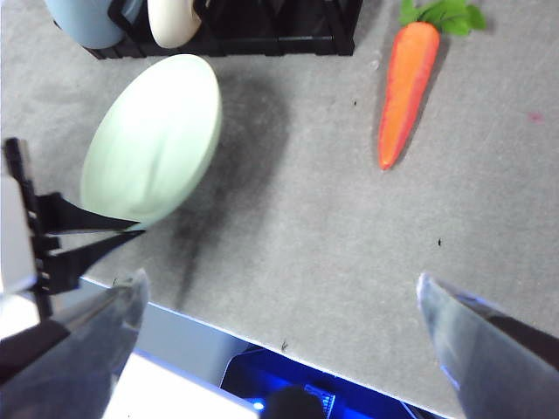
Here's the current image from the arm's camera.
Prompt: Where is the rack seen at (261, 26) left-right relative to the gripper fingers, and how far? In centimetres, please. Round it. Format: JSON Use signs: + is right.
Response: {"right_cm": -3}

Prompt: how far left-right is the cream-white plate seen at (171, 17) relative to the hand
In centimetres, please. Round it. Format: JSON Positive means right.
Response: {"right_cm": -12}

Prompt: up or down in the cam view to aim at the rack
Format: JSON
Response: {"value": "up"}

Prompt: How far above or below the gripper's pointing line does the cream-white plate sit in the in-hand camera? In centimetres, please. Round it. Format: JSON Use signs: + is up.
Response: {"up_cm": 11}

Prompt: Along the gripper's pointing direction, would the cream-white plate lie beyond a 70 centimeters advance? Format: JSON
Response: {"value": false}

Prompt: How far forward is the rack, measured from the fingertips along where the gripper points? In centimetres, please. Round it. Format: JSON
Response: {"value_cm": 39}

